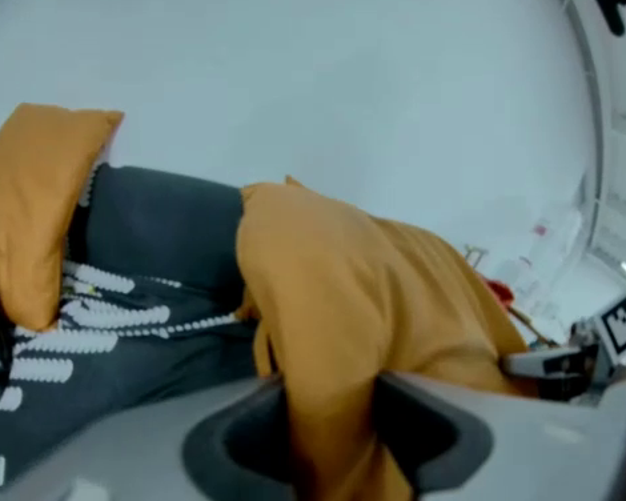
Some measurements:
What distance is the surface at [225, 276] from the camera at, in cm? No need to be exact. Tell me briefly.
It's roughly 53 centimeters from the lens.
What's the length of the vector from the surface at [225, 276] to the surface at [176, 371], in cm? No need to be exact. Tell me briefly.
About 27 centimeters, straight-line.
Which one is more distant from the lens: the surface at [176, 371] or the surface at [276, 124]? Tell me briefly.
The surface at [276, 124], by depth.
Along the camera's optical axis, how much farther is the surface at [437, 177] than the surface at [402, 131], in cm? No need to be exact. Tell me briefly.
by 11 centimeters
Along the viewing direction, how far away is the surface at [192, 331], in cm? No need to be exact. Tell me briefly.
Maybe 39 centimeters.
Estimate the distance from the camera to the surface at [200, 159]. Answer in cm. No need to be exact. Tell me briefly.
The camera is 48 centimeters from the surface at [200, 159].
